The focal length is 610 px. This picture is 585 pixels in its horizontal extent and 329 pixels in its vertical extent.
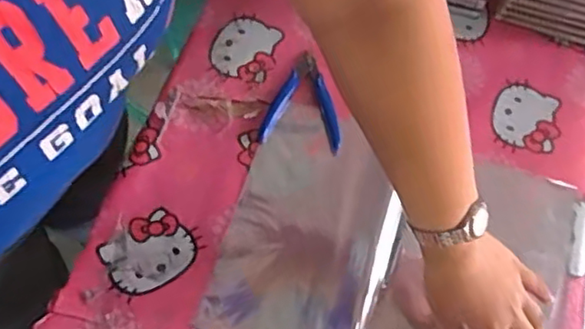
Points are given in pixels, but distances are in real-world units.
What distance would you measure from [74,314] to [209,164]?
0.188 metres

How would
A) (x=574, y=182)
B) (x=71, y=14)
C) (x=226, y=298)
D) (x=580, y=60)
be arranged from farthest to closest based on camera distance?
(x=580, y=60), (x=574, y=182), (x=226, y=298), (x=71, y=14)

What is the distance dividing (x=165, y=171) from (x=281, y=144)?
12.1 centimetres

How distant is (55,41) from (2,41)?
0.071 feet

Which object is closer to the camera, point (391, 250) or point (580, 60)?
point (391, 250)

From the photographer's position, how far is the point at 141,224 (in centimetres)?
58.8

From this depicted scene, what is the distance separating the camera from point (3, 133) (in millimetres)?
263

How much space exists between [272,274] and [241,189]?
9.1 cm

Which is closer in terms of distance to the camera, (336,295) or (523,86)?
(336,295)

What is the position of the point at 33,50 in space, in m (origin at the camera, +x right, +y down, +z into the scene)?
(-0.110, -0.048, 0.258)

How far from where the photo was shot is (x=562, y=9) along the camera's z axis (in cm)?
68.1

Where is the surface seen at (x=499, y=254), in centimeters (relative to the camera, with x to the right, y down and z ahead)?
(17.8, 7.8, 52.4)

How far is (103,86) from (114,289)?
1.012 ft

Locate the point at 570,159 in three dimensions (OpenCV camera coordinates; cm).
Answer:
(29.4, -0.5, 64.2)

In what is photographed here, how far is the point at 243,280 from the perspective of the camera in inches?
22.53

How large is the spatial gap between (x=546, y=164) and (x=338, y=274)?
0.832 feet

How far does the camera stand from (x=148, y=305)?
556 mm

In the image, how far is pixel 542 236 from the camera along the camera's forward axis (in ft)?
1.994

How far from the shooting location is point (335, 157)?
2.057 ft

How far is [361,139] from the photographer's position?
2.062 ft

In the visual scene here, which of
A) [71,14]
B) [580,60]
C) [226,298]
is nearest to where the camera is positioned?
[71,14]

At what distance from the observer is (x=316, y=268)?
0.580m

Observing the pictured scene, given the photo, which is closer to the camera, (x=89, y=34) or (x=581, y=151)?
(x=89, y=34)
